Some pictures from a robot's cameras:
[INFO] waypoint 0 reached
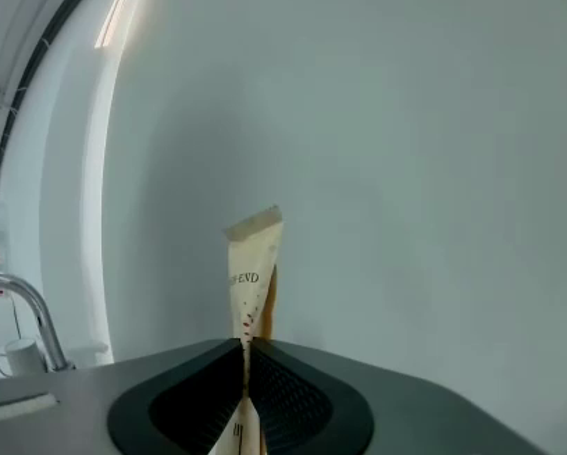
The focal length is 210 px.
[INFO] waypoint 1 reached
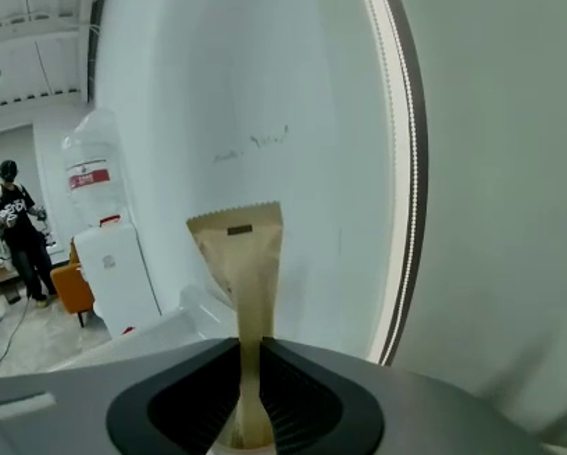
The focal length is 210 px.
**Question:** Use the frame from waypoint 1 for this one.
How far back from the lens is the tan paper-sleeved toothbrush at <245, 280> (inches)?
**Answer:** 4.3 inches

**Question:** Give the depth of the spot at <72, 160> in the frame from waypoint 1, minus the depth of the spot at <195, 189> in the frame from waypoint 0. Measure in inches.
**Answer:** 10.9 inches

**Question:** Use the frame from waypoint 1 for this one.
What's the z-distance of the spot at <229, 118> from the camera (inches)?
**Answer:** 7.4 inches

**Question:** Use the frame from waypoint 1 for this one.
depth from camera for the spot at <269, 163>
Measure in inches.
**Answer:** 6.6 inches

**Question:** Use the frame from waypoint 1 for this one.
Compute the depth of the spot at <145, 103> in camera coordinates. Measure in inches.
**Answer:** 14.3 inches

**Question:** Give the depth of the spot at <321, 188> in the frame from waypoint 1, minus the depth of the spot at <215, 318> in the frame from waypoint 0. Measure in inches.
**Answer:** -7.3 inches

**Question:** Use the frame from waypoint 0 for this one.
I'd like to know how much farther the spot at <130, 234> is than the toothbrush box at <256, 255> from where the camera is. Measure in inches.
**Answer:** 11.0 inches

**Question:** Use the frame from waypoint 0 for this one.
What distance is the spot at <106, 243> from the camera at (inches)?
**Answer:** 16.9 inches

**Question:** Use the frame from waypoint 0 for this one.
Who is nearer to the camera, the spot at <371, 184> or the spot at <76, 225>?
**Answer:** The spot at <371, 184>

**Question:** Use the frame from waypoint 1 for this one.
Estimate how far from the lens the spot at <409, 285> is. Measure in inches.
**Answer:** 10.1 inches

